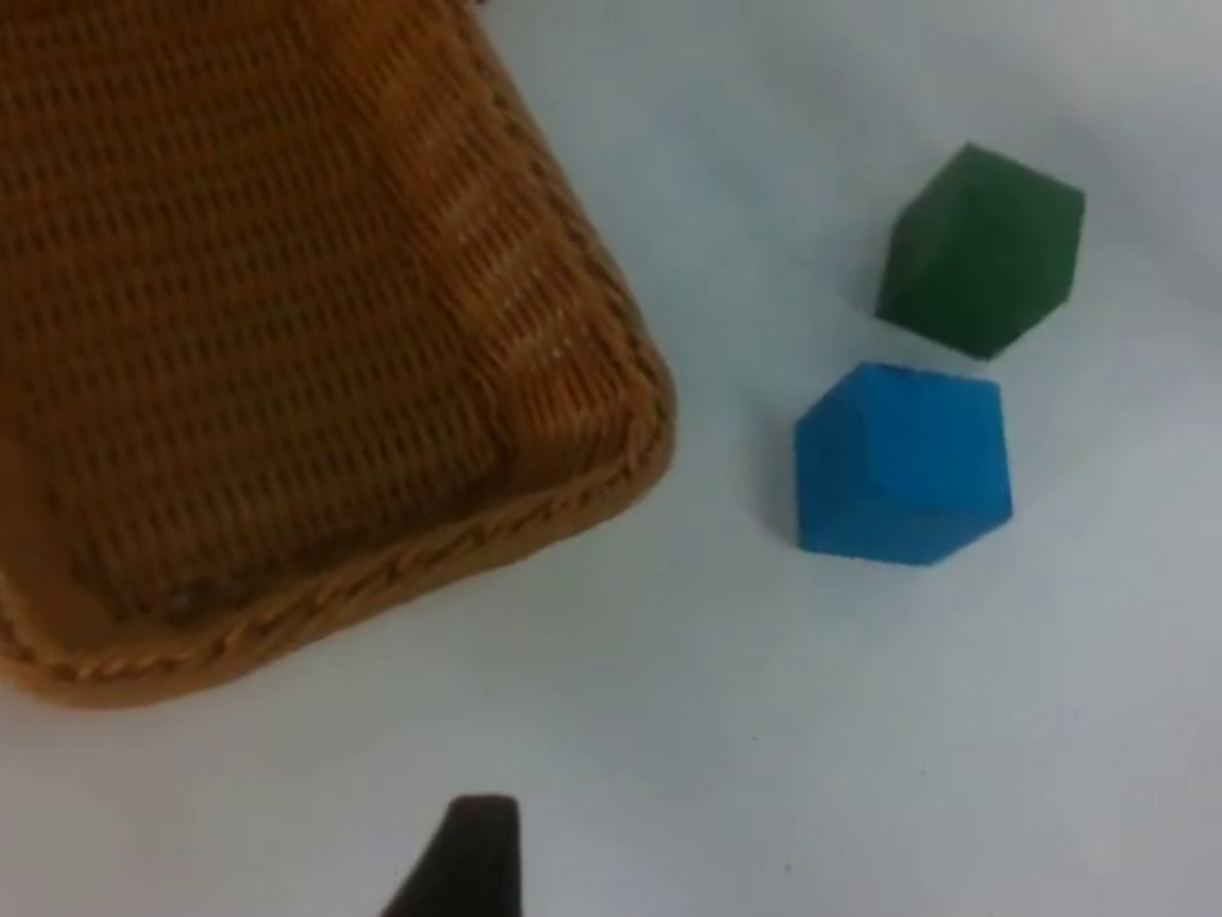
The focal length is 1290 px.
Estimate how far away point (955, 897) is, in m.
0.406
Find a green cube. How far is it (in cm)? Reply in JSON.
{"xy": [981, 247], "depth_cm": 44.3}
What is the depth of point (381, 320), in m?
0.412
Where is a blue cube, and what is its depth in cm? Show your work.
Location: (903, 465)
Edges: (793, 464), (1006, 464)
Size in the image = 1006 - 793 = 213 px
Actual size ≈ 6.9 cm
Depth = focal length * actual size / size in the image = 1290 * 6.9 / 213 = 41.8 cm
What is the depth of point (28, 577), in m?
0.316
